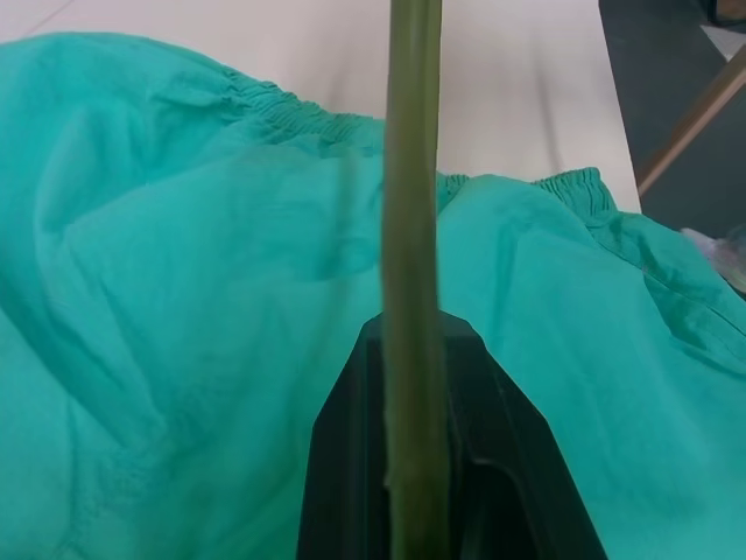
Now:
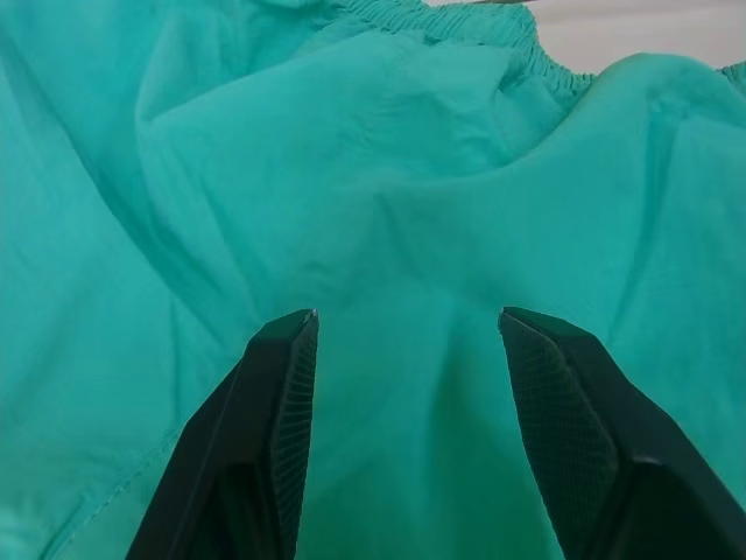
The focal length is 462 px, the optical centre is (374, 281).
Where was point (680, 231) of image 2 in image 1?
[521, 326]
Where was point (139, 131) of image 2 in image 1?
[40, 246]
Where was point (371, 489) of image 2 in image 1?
out of view
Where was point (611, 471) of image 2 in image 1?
on the gripper
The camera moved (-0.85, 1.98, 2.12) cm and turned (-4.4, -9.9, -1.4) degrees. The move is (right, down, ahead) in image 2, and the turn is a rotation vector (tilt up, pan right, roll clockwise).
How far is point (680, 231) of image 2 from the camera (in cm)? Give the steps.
In image 1: (521, 326)
Lens distortion: small
Without the rotation = (521, 326) rotated by (4.4, 9.9, 1.4) degrees = (613, 297)
Shift in x = 613 - 680 = -67 px
Pixels from centre = 613 - 374 = 239 px
Depth = (focal length · move right - pixels from centre · move ahead) / shift = (462 · (-0.85) - 239 · 2.12) / (-67) = (-392.7 - 506.68) / (-67) = -899.38 / (-67) = 13.4 cm
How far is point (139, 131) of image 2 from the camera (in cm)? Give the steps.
In image 1: (40, 246)
Lens distortion: too large to triangulate
Estimated depth ≈ 13.4 cm
